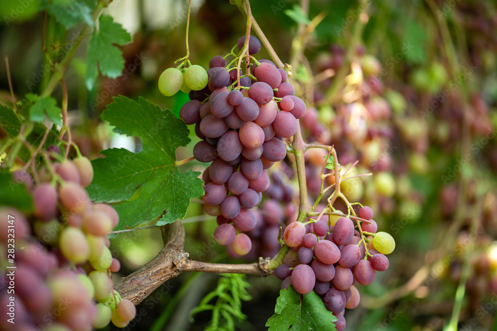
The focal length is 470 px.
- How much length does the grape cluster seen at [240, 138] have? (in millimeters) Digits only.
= 167
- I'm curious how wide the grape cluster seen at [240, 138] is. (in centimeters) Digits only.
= 8.4
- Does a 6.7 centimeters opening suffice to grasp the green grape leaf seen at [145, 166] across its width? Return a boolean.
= false
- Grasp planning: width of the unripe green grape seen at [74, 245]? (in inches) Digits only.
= 0.6
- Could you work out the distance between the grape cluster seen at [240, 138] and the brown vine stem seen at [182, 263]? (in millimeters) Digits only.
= 110
